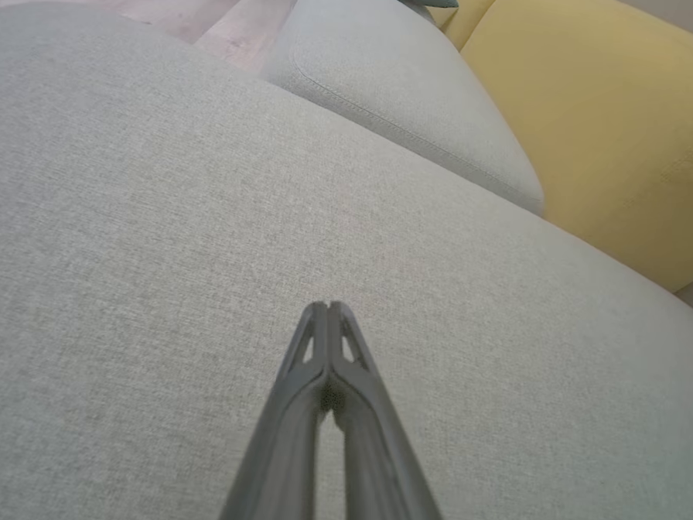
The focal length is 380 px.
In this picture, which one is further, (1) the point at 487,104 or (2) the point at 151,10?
(2) the point at 151,10

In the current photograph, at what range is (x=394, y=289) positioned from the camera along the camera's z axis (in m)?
0.25

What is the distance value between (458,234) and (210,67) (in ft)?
0.92

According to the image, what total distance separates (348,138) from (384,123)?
244 mm

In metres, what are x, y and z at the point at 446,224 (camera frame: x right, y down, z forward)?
(0.088, -0.031, 0.342)

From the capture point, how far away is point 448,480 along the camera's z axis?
0.19 m

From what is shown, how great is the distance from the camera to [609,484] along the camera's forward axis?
23.6 centimetres

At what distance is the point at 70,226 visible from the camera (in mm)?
175

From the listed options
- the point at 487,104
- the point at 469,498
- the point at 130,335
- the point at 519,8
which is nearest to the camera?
the point at 130,335

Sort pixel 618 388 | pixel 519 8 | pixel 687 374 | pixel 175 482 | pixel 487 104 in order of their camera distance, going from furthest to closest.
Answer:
pixel 519 8 > pixel 487 104 > pixel 687 374 > pixel 618 388 > pixel 175 482

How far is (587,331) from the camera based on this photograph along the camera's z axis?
334mm

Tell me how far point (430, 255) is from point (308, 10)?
2.497 ft

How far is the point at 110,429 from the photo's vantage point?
13.4cm

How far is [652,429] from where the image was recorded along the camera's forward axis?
29.0 cm

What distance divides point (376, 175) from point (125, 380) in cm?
26.5

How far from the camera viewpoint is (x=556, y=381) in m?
0.27

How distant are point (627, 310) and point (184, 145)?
0.46 metres

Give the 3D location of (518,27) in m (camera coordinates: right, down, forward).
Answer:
(0.516, -0.699, 1.179)

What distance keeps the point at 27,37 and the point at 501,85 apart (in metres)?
1.15

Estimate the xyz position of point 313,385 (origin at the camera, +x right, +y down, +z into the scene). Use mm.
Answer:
(-7, 25, 74)

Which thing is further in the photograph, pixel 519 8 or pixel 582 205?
pixel 519 8

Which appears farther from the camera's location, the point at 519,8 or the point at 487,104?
the point at 519,8

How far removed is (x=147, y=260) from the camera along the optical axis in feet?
0.60
